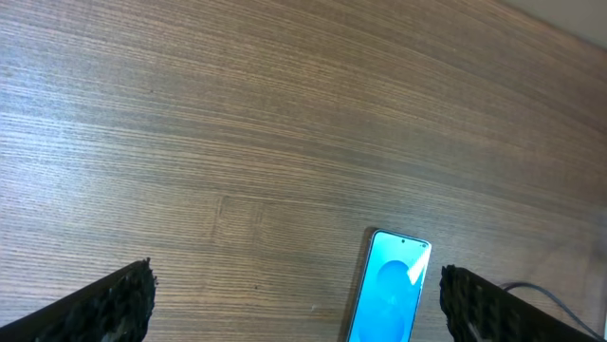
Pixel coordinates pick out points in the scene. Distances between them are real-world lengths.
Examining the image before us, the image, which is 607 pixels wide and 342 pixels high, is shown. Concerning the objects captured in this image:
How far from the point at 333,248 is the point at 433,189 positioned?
0.133 meters

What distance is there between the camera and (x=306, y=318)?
0.292 m

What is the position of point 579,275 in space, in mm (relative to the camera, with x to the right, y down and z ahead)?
(367, 137, 404)

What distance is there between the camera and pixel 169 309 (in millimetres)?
258

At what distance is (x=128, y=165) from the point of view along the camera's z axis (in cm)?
25.2

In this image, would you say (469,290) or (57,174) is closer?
(469,290)

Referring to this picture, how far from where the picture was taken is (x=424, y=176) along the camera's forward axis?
33.5cm

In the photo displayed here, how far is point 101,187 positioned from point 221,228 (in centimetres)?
10.1

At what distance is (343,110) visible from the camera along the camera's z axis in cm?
30.9

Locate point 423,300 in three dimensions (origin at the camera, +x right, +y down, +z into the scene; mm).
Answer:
(130, 139, 331)

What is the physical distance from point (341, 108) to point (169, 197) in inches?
7.12

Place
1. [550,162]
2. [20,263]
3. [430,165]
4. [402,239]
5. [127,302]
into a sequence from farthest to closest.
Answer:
1. [550,162]
2. [430,165]
3. [402,239]
4. [20,263]
5. [127,302]

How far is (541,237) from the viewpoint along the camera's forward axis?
0.385m

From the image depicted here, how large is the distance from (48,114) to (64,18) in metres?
0.077

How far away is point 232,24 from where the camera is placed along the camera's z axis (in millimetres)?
279

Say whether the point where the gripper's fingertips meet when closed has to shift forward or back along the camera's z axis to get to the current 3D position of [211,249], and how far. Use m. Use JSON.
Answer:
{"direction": "forward", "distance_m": 0.174}

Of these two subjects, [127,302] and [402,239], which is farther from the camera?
[402,239]

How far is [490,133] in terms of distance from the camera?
36.5cm

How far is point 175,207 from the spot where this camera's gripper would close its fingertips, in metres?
0.198

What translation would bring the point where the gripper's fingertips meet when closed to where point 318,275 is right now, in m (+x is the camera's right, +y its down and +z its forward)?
(0.015, 0.065, 0.201)

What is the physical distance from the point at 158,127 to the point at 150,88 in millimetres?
34

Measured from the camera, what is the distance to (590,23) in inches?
15.32

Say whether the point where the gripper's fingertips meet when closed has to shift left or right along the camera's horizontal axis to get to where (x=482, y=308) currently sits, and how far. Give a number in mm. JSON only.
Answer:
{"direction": "right", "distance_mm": 47}

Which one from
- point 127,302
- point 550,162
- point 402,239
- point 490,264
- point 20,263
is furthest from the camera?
point 550,162

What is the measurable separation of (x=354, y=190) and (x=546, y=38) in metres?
0.339

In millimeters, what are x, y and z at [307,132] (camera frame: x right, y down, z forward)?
(4, -38, 298)

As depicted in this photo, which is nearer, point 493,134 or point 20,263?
point 20,263
